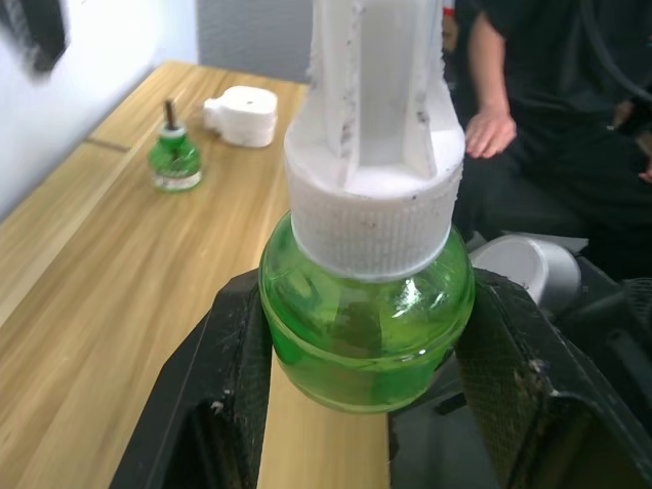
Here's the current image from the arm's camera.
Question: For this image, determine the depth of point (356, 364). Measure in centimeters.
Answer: Its depth is about 6.7 cm.

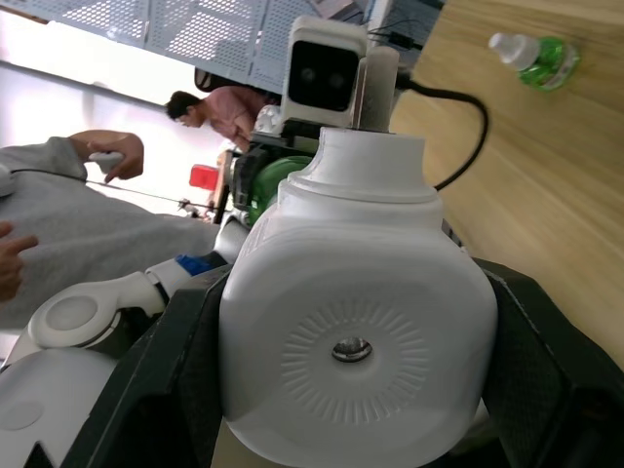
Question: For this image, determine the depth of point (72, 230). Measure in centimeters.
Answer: Its depth is about 74.7 cm.

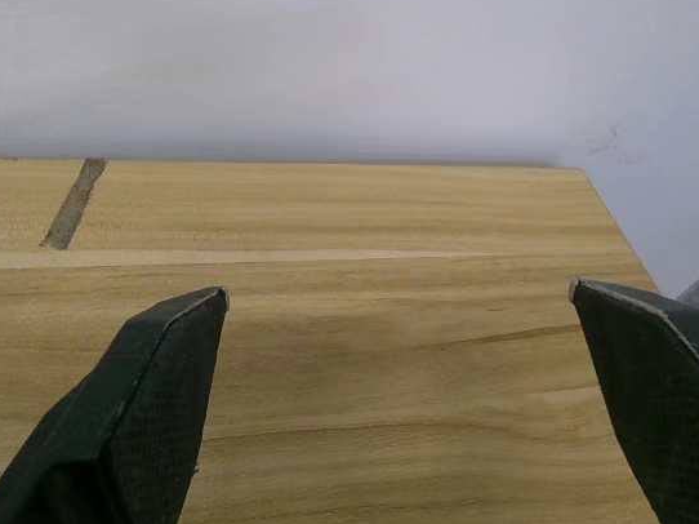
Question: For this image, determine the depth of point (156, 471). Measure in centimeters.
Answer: Its depth is about 6.9 cm.

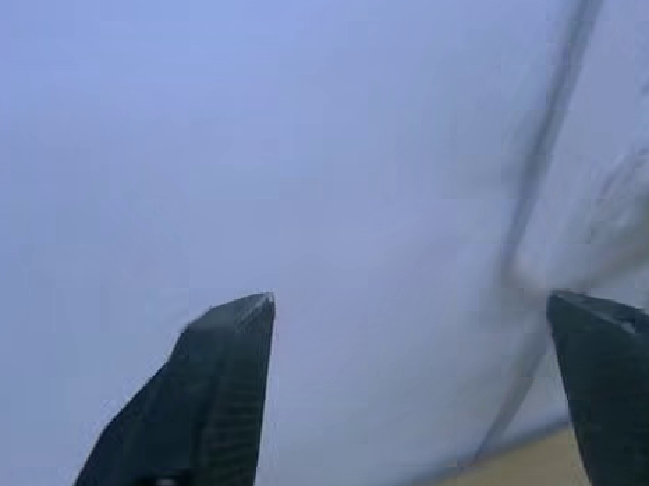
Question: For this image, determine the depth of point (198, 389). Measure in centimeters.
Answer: Its depth is about 6.7 cm.

